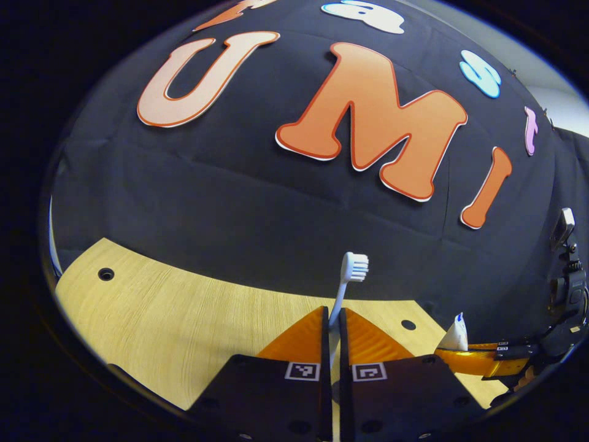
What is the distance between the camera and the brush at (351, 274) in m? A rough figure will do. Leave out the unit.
0.13
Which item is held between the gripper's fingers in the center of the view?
A toothbrush
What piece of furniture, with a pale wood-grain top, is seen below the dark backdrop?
Table
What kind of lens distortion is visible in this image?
Curved fisheye distortion
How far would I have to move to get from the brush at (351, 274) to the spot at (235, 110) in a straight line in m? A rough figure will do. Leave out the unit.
0.39
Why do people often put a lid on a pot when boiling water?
A lid traps heat, so the water boils faster.
